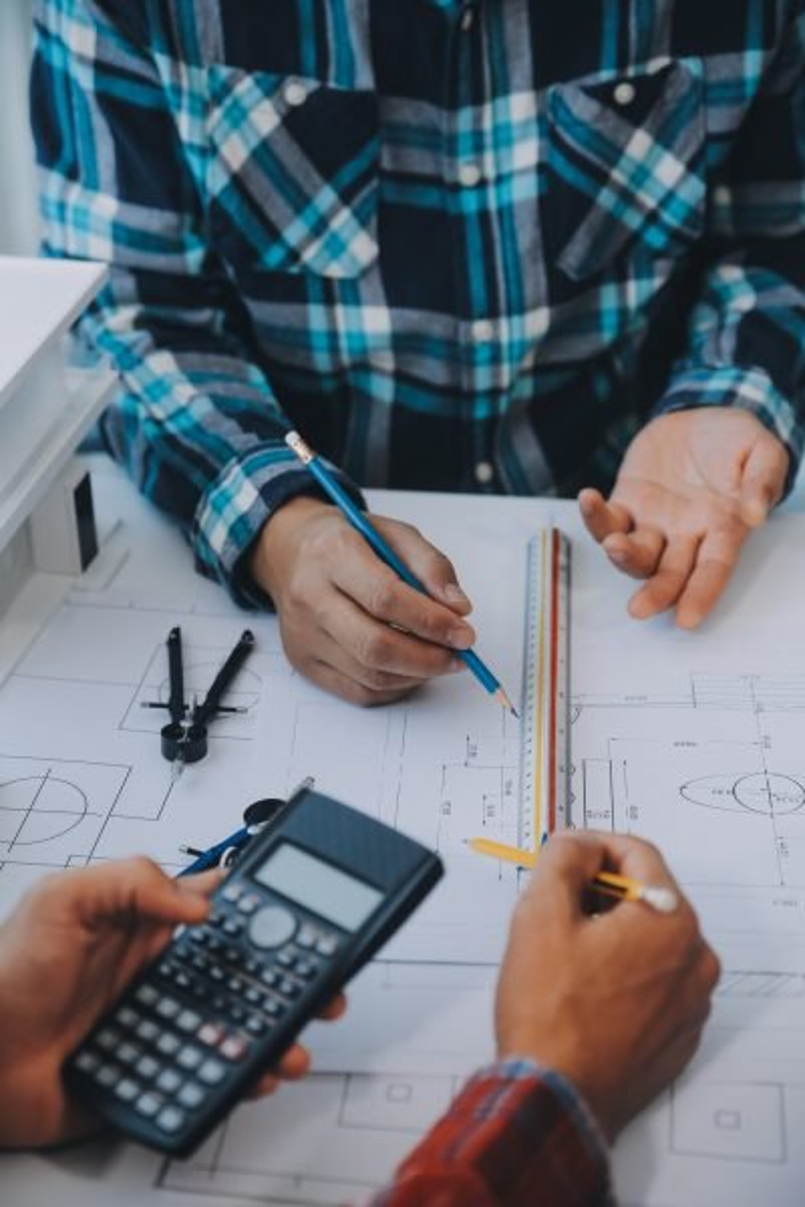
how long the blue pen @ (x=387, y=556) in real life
20cm
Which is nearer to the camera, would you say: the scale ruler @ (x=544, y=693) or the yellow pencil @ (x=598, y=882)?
the yellow pencil
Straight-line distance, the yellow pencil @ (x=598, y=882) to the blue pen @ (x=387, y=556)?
27cm
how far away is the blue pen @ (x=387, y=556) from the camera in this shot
121cm
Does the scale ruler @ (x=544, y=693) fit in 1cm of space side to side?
nope
